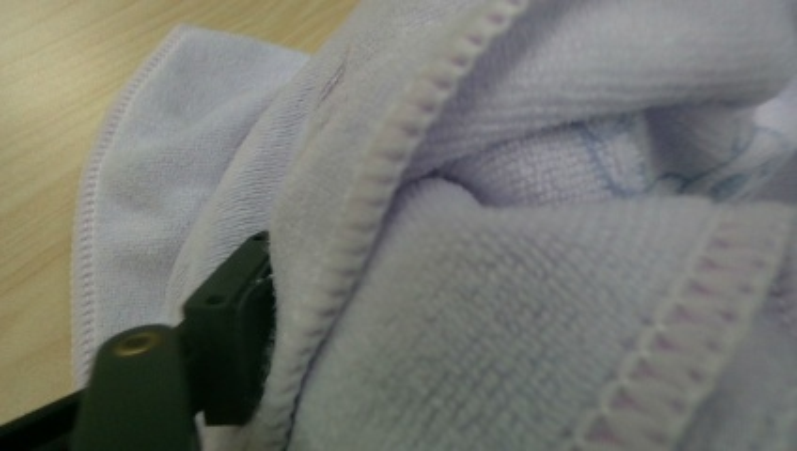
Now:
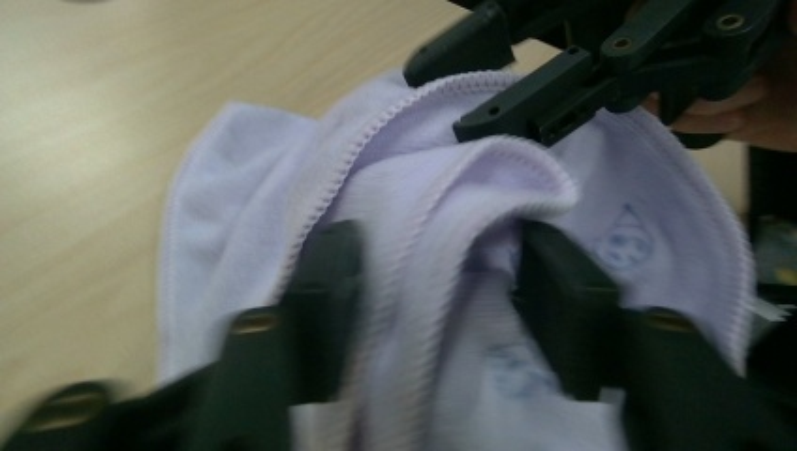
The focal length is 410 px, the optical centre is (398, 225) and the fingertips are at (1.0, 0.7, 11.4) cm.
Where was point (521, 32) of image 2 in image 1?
out of view
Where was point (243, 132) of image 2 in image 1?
[198, 72]
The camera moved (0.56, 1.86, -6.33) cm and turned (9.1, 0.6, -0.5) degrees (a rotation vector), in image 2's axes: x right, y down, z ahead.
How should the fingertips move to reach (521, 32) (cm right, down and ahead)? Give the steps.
Same point in image 1: out of view, so can't triangulate
Depth: about 15.2 cm
Right of the camera = (x - centre x) * depth / focal length = (521 - 398) * 15.2 / 410 = 4.6 cm
Down from the camera = (y - centre y) * depth / focal length = (32 - 225) * 15.2 / 410 = -7.2 cm
Offset = (right, down, depth) - fingertips = (4.6, -7.2, 15.2) - (1.0, 0.7, 11.4) = (3.6, -7.9, 3.8) cm
Would the fingertips close on that exact spot? no
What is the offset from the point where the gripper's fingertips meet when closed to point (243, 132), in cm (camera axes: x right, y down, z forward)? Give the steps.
Same point in image 1: (198, 72)
Lens distortion: small
Corrected for the turn = (198, 72) rotated by (-9.1, -0.6, 0.5) degrees = (203, 140)
Parallax in x = 203 - 243 = -40 px
Pixels from centre = 203 - 398 = -195 px
Depth = (focal length * move right - pixels from centre * move ahead) / parallax = (410 * 0.56 - (-195) * (-6.33)) / (-40) = (229.6 - 1234.35) / (-40) = -1004.75 / (-40) = 25.1 cm
Right of the camera = (x - centre x) * depth / focal length = (243 - 398) * 25.1 / 410 = -9.5 cm
Down from the camera = (y - centre y) * depth / focal length = (132 - 225) * 25.1 / 410 = -5.7 cm
Offset = (right, down, depth) - fingertips = (-9.5, -5.7, 25.1) - (1.0, 0.7, 11.4) = (-10.5, -6.4, 13.7) cm
Would the fingertips close on that exact spot? no
